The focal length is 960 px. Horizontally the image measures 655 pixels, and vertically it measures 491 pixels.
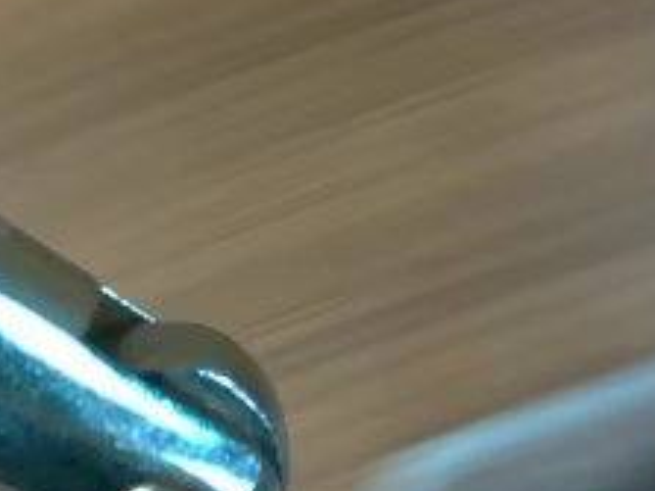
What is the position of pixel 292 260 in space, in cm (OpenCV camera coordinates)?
(-1.7, 0.7, 41.1)

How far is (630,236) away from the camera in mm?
423

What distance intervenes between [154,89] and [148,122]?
1.6 cm

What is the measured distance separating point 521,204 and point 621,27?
0.096m

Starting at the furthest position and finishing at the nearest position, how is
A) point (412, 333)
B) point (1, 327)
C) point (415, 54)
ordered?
point (415, 54)
point (412, 333)
point (1, 327)

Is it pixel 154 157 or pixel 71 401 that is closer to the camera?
pixel 71 401

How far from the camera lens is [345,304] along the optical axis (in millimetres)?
406

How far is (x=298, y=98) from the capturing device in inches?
17.16

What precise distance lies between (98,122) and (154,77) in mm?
33

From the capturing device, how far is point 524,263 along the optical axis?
416 millimetres

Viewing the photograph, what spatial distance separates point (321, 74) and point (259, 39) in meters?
0.033

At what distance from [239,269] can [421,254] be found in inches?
3.02

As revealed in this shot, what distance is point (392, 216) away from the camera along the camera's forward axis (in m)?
0.420

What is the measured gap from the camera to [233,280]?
40.7 cm

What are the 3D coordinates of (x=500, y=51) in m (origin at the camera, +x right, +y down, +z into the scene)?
(0.074, -0.085, 0.449)

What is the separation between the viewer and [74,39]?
0.440 metres

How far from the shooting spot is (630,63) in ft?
1.476

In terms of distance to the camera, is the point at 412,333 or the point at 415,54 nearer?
the point at 412,333

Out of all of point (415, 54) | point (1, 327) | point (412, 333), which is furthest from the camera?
point (415, 54)

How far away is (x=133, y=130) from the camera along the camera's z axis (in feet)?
1.400

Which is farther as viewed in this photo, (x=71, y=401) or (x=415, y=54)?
(x=415, y=54)

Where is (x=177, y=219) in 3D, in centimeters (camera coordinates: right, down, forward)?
(-6.6, -1.1, 41.4)

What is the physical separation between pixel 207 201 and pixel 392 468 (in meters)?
0.138
